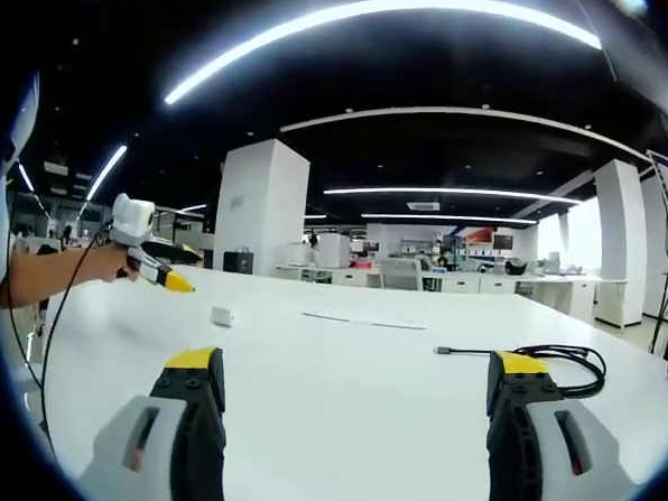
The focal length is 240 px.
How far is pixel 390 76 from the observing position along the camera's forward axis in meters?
1.994

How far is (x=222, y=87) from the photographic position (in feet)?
6.971

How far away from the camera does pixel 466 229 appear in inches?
204.78

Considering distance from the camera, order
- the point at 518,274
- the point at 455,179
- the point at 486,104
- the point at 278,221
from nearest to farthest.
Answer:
the point at 486,104, the point at 518,274, the point at 278,221, the point at 455,179

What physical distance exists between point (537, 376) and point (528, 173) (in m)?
5.146

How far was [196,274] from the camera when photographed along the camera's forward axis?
1.232 m

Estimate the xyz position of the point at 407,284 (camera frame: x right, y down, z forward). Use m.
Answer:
(0.688, 0.318, 2.138)

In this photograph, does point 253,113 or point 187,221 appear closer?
point 253,113

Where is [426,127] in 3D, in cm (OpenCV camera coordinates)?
(127.6, -176.8, 284.9)

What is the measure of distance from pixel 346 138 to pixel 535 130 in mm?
2936

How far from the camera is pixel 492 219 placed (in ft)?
16.273

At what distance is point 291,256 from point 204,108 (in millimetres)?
2464

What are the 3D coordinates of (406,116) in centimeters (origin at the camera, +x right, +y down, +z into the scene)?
(92.5, -180.5, 268.2)

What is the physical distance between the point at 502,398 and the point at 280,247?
11.909 ft

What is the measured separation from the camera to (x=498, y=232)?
4927 millimetres

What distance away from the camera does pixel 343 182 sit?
522.0cm

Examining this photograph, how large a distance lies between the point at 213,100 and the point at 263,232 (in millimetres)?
2014

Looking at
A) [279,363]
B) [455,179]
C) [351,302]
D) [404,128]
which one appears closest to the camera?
[279,363]

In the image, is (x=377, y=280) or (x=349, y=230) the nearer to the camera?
(x=377, y=280)

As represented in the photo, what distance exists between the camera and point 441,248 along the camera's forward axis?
203.94 inches

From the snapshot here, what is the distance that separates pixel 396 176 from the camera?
466.1 centimetres

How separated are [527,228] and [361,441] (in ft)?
22.403

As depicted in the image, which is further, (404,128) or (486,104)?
(404,128)
